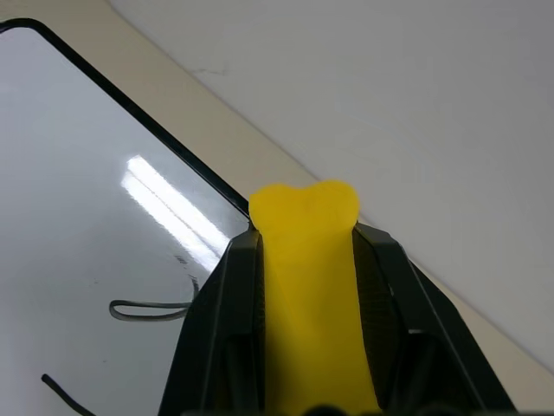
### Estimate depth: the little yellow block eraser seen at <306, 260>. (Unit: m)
0.093

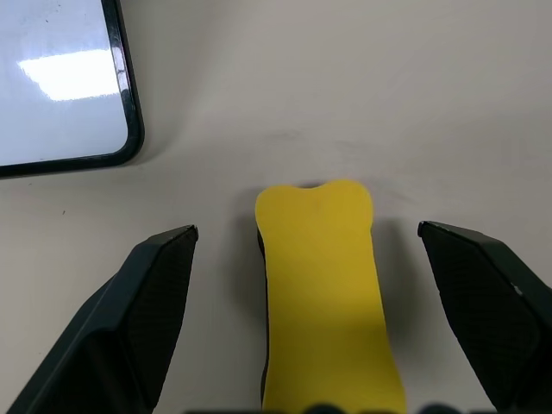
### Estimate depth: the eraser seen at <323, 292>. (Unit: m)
0.094

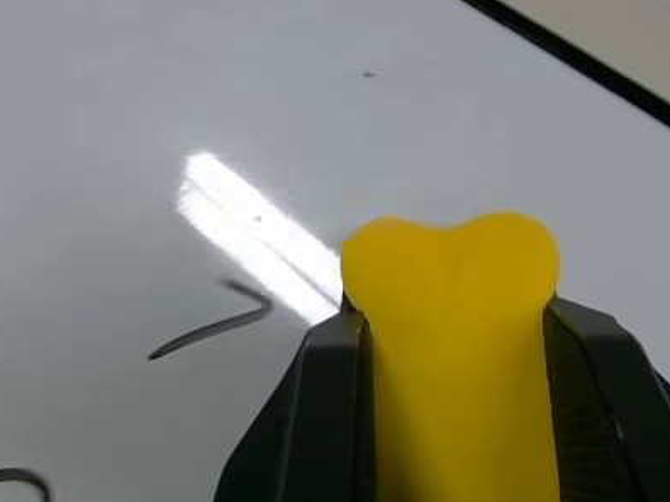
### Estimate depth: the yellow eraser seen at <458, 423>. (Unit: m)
0.090

